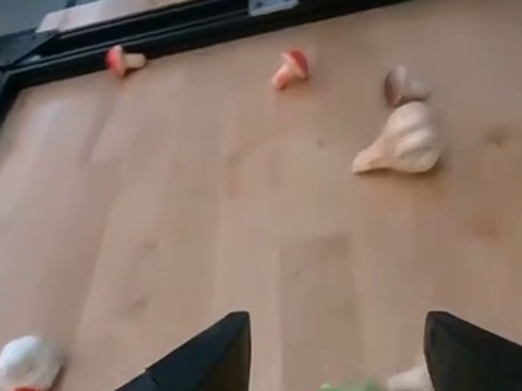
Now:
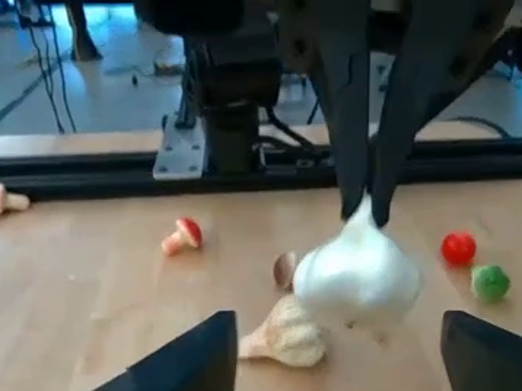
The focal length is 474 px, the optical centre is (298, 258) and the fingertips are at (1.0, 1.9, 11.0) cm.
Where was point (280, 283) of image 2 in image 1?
[390, 99]
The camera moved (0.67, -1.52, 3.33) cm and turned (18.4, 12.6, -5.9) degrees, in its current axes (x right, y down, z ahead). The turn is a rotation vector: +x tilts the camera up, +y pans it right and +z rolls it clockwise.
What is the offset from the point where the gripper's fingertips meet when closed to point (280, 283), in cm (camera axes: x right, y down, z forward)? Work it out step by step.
Same point in image 1: (390, 99)
Lens distortion: small
With the camera's turn undone = (390, 99) rotated by (-18.4, -12.6, 5.9) degrees = (289, 263)
Shift in y = 263 - 283 = -20 px
Pixels from centre = 263 - 258 = 5 px
Depth = (focal length * move down - pixels from centre * move ahead) / shift = (474 * (-1.52) - 5 * 3.33) / (-20) = (-720.48 - 16.65) / (-20) = -737.13 / (-20) = 36.9 cm
Right of the camera = (x - centre x) * depth / focal length = (280 - 298) * 36.9 / 474 = -1.4 cm
Down from the camera = (y - centre y) * depth / focal length = (283 - 258) * 36.9 / 474 = 1.9 cm
From the fingertips = (right, down, depth) - fingertips = (-1.4, 1.9, 36.9) - (1.0, 1.9, 11.0) = (-2.4, 0.0, 25.9) cm
Is that point where the fingertips would close? no
